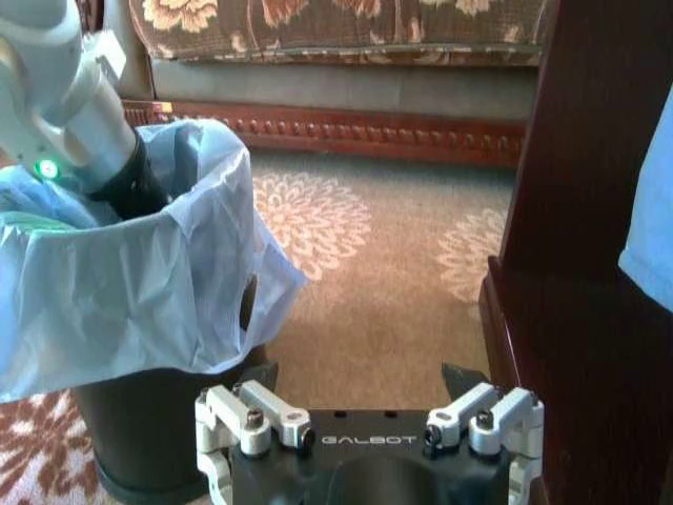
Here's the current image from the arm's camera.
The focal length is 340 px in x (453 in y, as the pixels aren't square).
Operator: Which is the more faraway one, the black trash bin at [137, 446] or the light-blue garbage bag at [137, 295]?
Robot: the black trash bin
Operator: From the camera, how far is point [504, 363]?
Robot: 18.0 inches
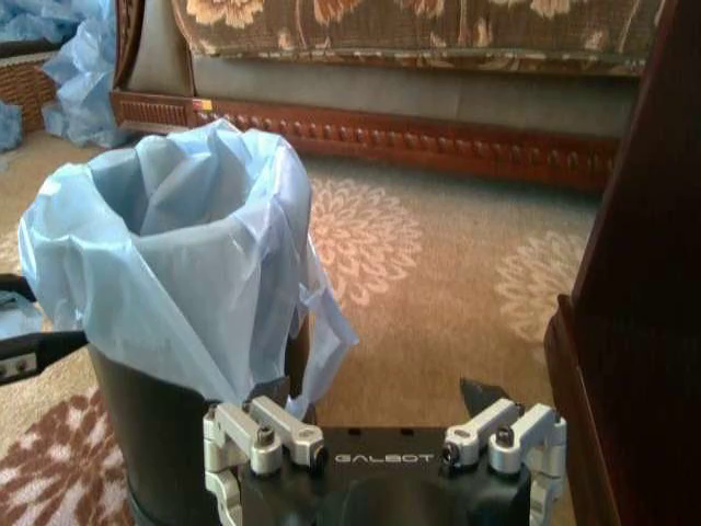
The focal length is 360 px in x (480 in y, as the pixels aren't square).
Operator: Which is the more faraway one, point [519, 389] or the bag at [186, 253]?
Robot: point [519, 389]
Operator: From the camera, how far is point [84, 130]?
Robot: 43.8 inches
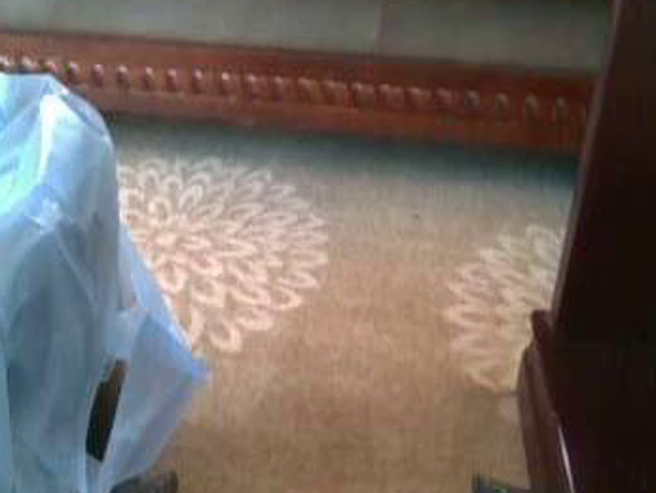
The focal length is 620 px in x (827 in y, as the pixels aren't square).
Operator: Which is the more faraway one, point [281, 239] or point [389, 450]?
Robot: point [281, 239]
Operator: From the camera, how far is point [493, 217]?
Robot: 35.8 inches
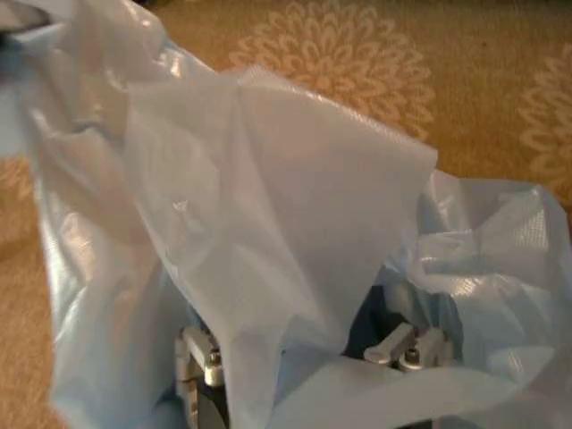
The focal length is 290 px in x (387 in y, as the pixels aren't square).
Operator: Which is the more faraway one, point [532, 57] or point [21, 259]?
Robot: point [532, 57]
Operator: From the camera, how far is point [353, 64]?
Robot: 24.7 inches
